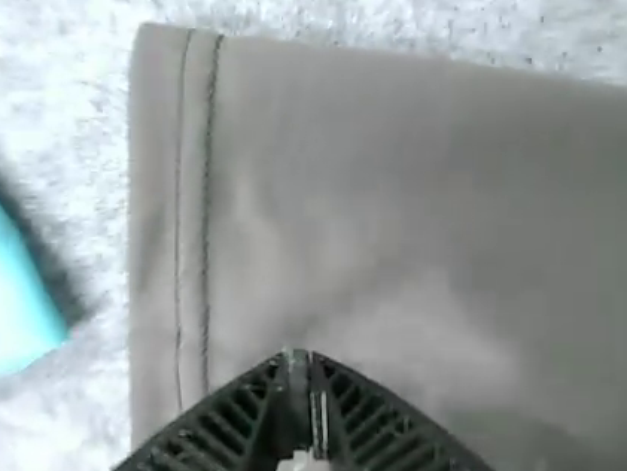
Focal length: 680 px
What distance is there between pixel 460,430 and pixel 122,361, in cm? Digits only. 8.1
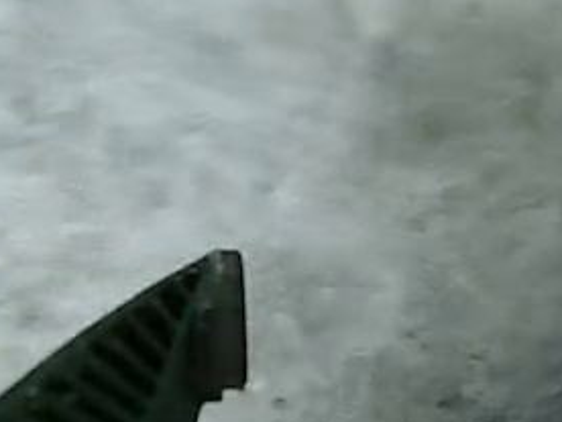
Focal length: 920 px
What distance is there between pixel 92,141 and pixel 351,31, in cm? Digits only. 4.7
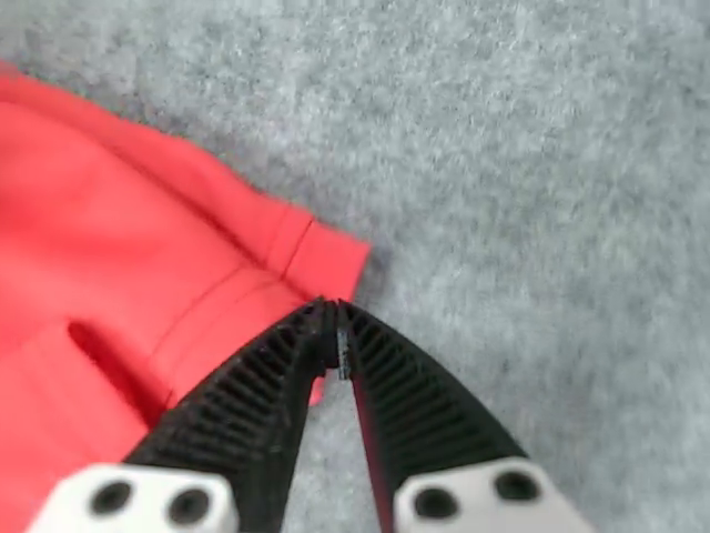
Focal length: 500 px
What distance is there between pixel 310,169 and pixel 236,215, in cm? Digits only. 2.7
